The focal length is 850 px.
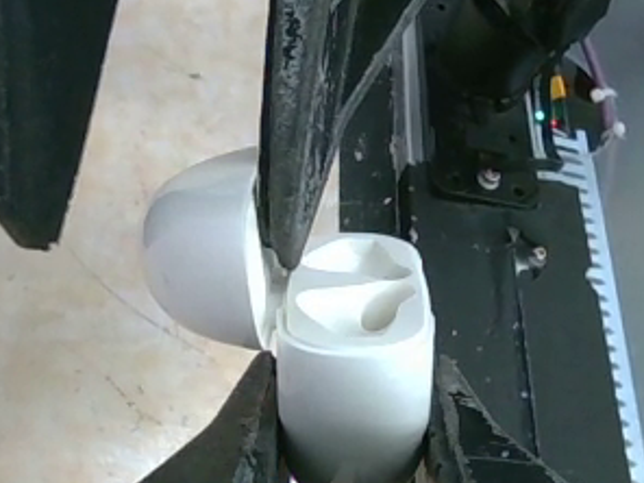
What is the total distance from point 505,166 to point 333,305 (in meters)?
0.412

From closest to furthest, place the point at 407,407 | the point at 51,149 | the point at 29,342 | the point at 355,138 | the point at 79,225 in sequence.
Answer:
the point at 407,407 → the point at 51,149 → the point at 29,342 → the point at 79,225 → the point at 355,138

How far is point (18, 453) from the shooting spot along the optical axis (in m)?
0.350

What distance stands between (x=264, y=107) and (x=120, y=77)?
369mm

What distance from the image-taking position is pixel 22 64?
0.118m

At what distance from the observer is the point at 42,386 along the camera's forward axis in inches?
14.47

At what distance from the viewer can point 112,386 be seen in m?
0.376

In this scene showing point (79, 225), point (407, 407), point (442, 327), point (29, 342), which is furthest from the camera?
point (442, 327)

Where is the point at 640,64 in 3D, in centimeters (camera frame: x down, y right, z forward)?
(-12.9, 23.2, 61.2)

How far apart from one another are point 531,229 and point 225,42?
209 mm

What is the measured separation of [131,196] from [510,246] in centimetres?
21.0

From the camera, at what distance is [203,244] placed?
0.381ft

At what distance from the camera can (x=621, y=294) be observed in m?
0.490

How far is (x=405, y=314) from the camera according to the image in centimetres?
10.9

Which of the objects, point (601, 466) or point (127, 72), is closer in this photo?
point (601, 466)

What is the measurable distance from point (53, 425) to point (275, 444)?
0.276m

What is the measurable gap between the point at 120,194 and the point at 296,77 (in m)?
0.329

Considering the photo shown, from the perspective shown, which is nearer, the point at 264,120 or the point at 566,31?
the point at 264,120

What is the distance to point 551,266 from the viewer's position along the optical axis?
0.481 meters

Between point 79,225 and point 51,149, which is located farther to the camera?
point 79,225

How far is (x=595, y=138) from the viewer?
55.5 centimetres

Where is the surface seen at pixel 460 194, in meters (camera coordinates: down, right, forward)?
(-0.026, 0.079, 0.484)

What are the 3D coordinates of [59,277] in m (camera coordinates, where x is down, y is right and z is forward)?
(0.017, -0.120, 0.395)
